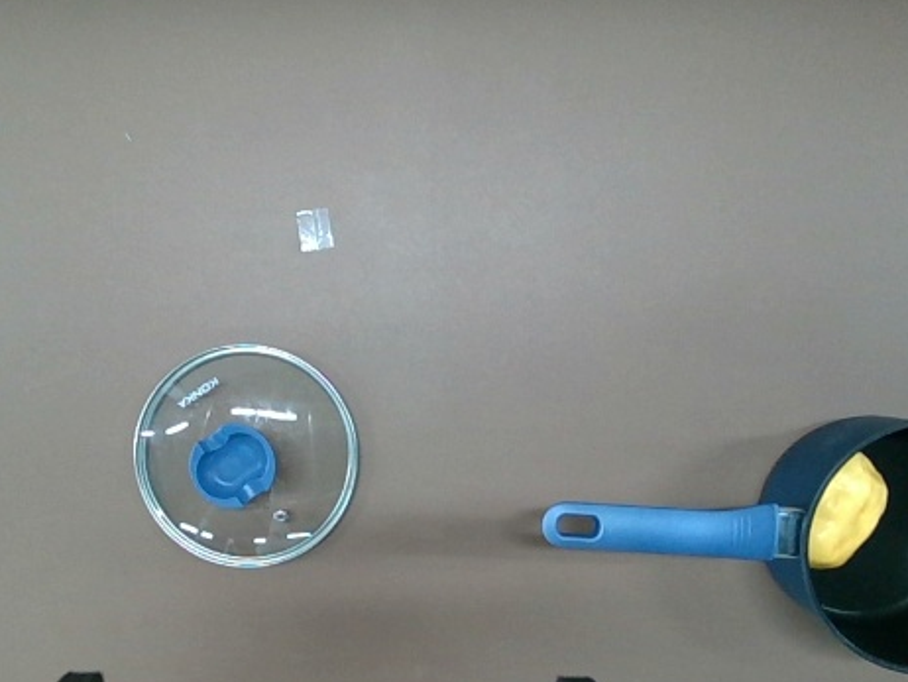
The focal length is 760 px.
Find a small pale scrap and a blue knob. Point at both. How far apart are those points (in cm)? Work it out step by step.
Small pale scrap: pixel (311, 223), depth ≈ 57.7 cm
Blue knob: pixel (232, 462), depth ≈ 55.8 cm
Offset in the image plane ≈ 18.8 cm
Depth offset = 57.7 - 55.8 = 1.9 cm
Total distance = sqrt(offset in the image plane^2 + depth offset^2) = sqrt(18.8^2 + 1.9^2) = 18.9 cm
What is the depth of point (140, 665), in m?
0.609
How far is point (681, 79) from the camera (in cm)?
55.9
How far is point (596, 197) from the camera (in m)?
0.568
